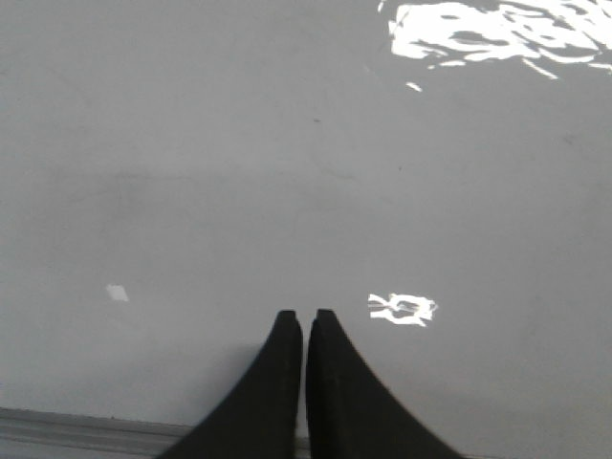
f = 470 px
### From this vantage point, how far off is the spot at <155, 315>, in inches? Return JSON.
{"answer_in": 6.0}

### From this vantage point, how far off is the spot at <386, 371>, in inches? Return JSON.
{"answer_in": 5.7}

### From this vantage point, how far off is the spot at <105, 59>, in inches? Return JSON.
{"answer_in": 6.5}

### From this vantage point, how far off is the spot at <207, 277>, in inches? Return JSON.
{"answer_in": 6.0}

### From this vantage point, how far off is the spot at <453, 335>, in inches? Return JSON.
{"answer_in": 5.7}

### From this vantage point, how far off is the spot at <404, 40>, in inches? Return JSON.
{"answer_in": 6.3}

